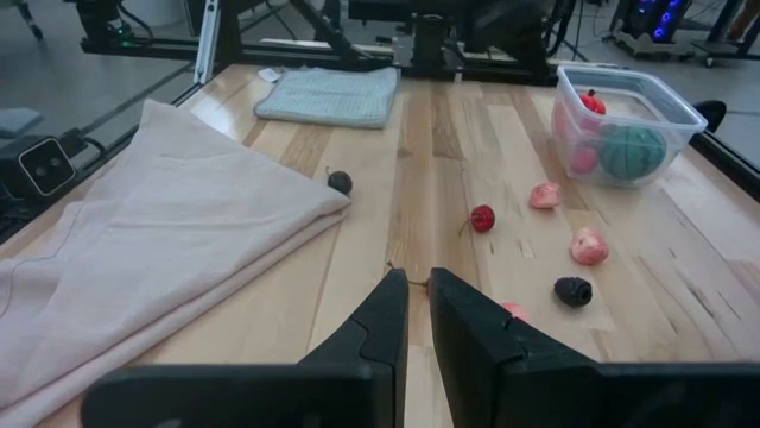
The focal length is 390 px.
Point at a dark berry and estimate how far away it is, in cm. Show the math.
Location: (574, 290)
Endpoints: (556, 292), (591, 292)
Apparent span = 591 - 556 = 35 px
True span: about 2.5 cm
Distance from the camera = focal length * true span / apparent span = 390 * 2.5 / 35 = 27.9 cm
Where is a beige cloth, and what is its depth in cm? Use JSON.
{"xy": [196, 213], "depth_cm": 34.8}
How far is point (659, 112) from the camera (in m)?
0.446
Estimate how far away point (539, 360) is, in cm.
5.8
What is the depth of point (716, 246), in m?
0.355
